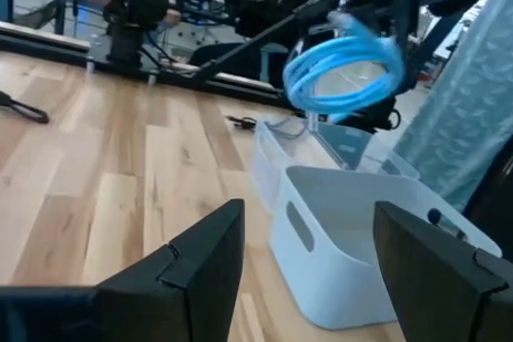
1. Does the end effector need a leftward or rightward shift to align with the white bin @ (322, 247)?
Easy: right.
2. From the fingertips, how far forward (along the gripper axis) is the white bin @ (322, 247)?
Approx. 5.6 inches.
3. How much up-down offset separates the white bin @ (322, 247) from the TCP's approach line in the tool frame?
Approximately 4.0 inches down.
